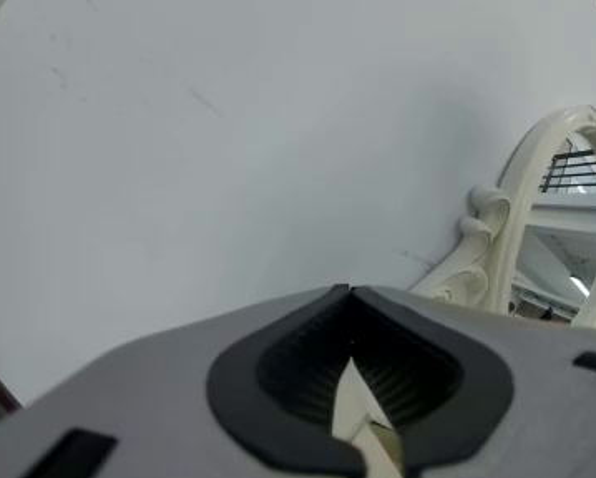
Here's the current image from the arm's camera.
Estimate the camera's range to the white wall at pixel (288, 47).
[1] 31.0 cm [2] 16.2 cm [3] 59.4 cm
1
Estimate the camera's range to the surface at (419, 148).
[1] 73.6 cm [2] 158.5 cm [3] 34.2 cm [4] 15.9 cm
3
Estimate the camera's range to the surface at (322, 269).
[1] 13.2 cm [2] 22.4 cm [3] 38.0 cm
3
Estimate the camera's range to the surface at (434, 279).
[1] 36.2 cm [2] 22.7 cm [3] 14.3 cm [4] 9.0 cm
1
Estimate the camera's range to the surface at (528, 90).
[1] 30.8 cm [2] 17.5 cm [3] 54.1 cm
1
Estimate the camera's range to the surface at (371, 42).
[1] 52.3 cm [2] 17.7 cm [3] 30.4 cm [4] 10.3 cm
3
